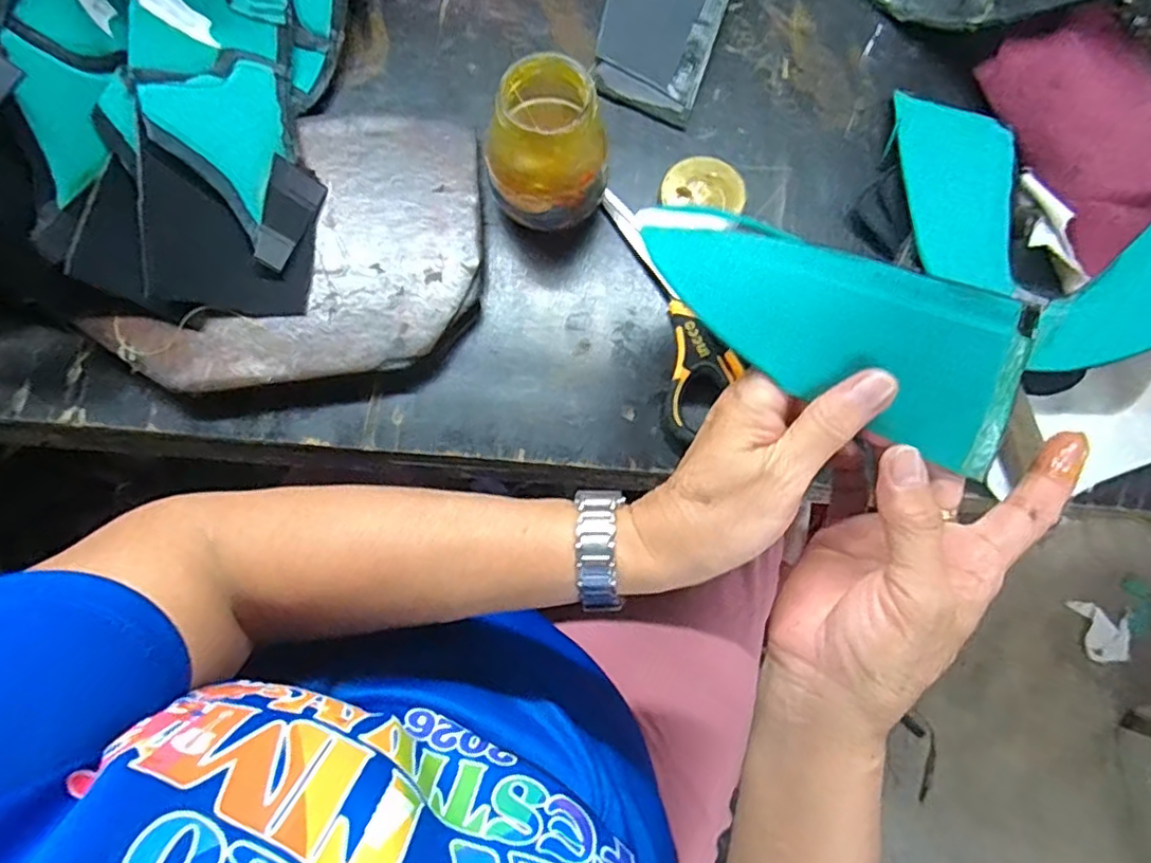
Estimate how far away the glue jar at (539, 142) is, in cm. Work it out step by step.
Edge pixels: (548, 52), (548, 232)
Actual size ≈ 10.4 cm
Apparent size = 232 − 52 = 180 px
Focal length ≈ 640 px
Distance from the camera = focal length × actual size ÷ apparent size = 640 × 10.4 ÷ 180 = 37.0 cm
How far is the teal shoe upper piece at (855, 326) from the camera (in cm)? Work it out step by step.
Edge pixels: (637, 228), (1030, 349)
Actual size ≈ 17.3 cm
Apparent size = √((1030 − 637)² + (349 − 228)²) = 411 px
Distance from the camera = focal length × actual size ÷ apparent size = 640 × 17.3 ÷ 411 = 26.9 cm
